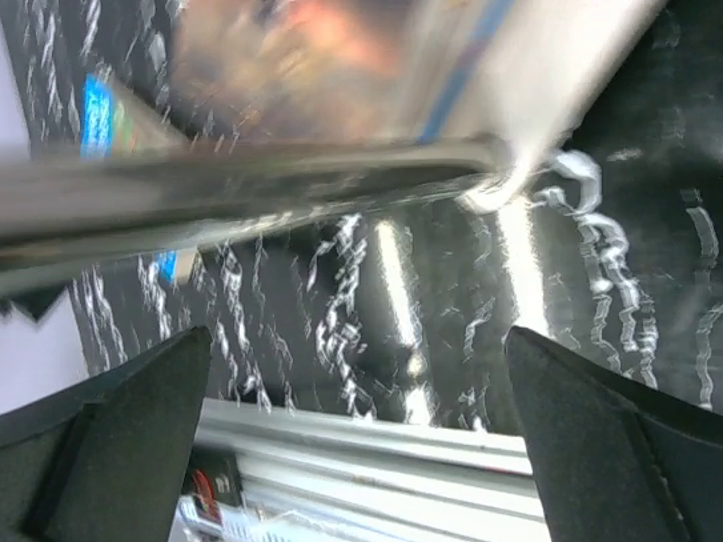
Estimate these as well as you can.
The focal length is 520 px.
Prompt: As seen in the photo, which lies farther from the camera: pixel x=633, y=408 or pixel x=629, y=25? Format: JSON
Response: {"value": "pixel x=629, y=25"}

Prompt: Compute the depth of pixel x=562, y=273 in camera coordinates. In cm, please. Format: JSON
Response: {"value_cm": 31.2}

Prompt: Is distance camera to pixel x=105, y=366 smaller than 100 cm? Format: JSON
Response: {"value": true}

Prompt: Compute the norm of the vector from pixel x=633, y=408 to pixel x=629, y=25. In cm, please. Format: JSON
Response: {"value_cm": 18.6}

Prompt: I want to know how far pixel x=132, y=329 is from the camera. In cm, please. Format: JSON
Response: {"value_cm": 65.1}

